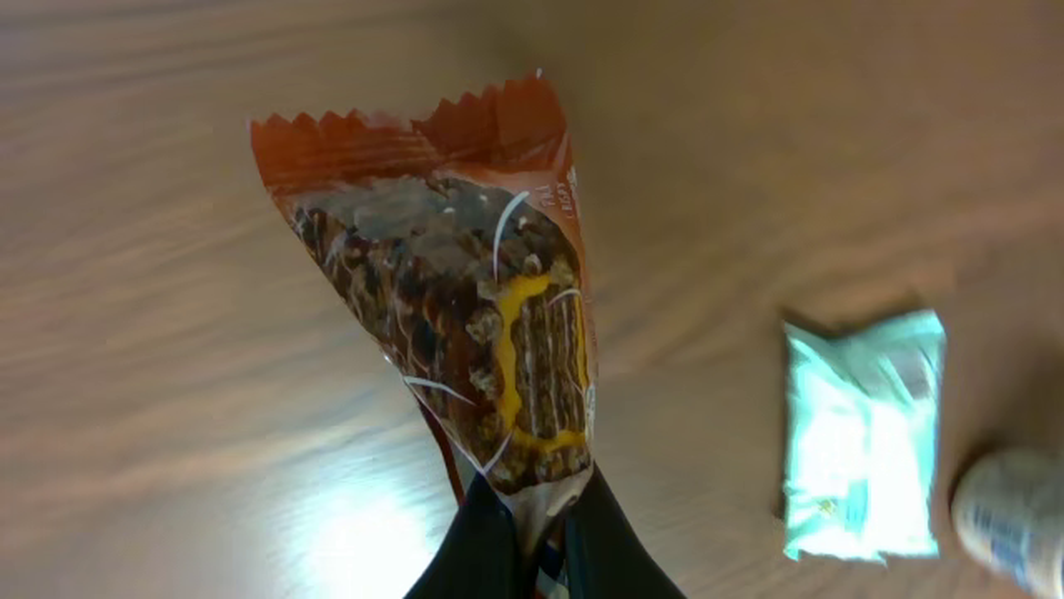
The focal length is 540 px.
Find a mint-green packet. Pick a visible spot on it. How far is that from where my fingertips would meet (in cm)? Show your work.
Where the fingertips would meet: at (526, 495), depth ≈ 9.5 cm
Mint-green packet: at (866, 375), depth ≈ 27.4 cm
Ahead = object depth - fingertip depth = 27.4 - 9.5 = 17.9 cm
Right of the fingertips ≈ 17.4 cm
Down from the fingertips ≈ 0.5 cm
Straight-line distance = √(ahead² + right² + down²) = √(17.9² + 17.4² + 0.5²) = 25.0 cm
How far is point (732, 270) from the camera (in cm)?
29.1
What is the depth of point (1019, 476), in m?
0.288
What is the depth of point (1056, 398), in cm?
31.5
